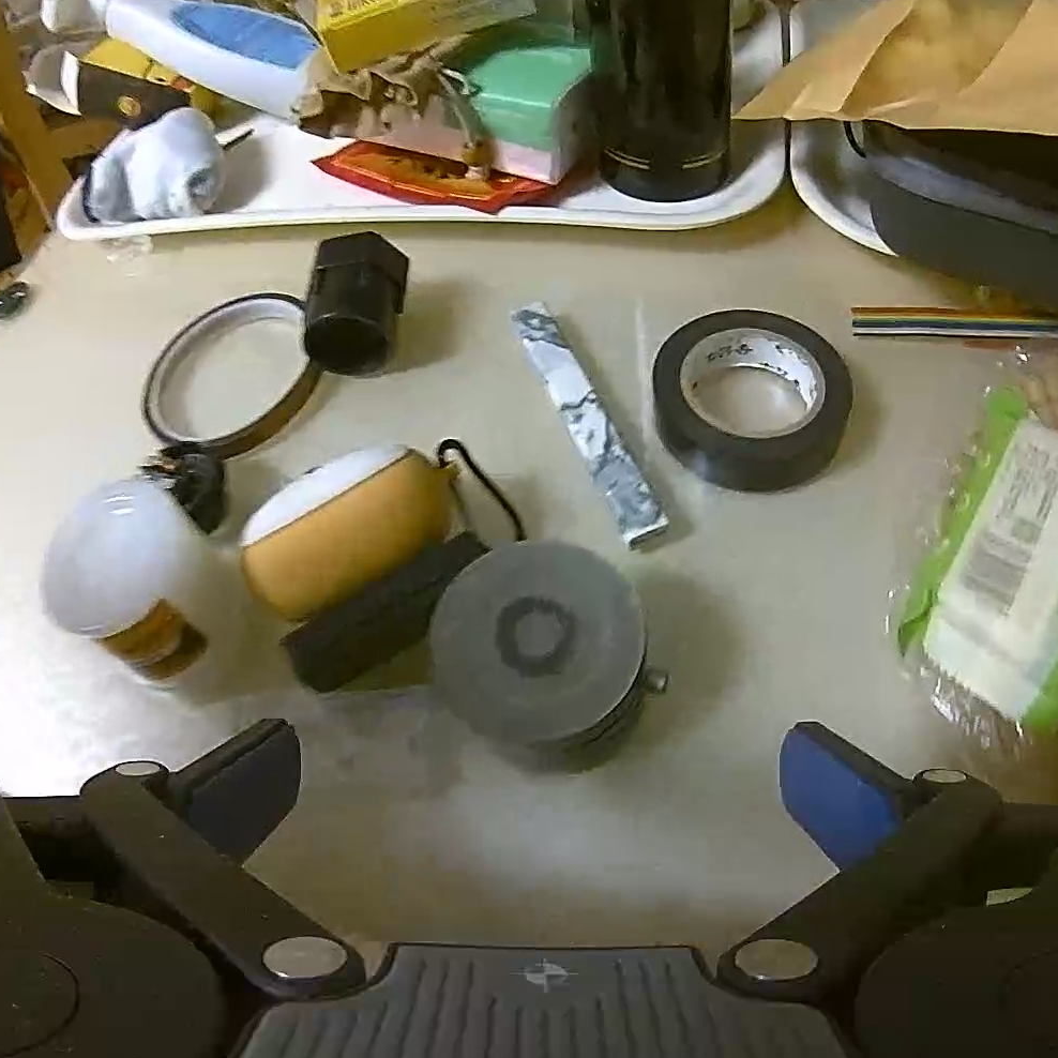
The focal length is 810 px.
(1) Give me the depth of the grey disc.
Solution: 20.9cm
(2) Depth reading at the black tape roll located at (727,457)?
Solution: 26.0cm
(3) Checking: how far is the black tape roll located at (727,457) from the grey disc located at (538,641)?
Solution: 9.7cm
